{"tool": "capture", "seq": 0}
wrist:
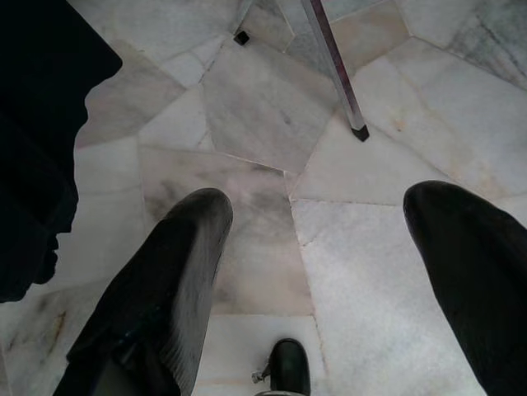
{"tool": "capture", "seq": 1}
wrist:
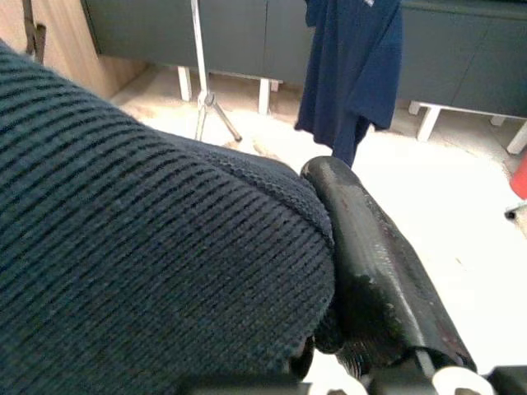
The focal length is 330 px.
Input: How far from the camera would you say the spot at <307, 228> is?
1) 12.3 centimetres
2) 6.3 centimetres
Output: 2) 6.3 centimetres
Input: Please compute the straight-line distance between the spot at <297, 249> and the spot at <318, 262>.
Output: 0.5 centimetres
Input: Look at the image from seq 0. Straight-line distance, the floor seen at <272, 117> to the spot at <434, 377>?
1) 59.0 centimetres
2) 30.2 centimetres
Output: 1) 59.0 centimetres
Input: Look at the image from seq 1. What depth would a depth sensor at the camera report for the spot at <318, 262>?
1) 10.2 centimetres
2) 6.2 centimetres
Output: 2) 6.2 centimetres
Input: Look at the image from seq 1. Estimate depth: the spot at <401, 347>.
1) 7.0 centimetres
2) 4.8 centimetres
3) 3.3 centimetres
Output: 1) 7.0 centimetres
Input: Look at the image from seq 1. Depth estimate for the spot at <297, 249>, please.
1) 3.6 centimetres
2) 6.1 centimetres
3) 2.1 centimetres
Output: 2) 6.1 centimetres
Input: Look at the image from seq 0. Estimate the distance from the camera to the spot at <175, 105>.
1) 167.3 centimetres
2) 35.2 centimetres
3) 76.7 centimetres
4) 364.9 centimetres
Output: 3) 76.7 centimetres
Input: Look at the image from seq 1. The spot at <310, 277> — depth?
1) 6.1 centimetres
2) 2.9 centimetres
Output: 1) 6.1 centimetres
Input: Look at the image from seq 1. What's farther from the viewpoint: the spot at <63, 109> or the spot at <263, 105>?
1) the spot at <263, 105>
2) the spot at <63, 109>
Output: 1) the spot at <263, 105>
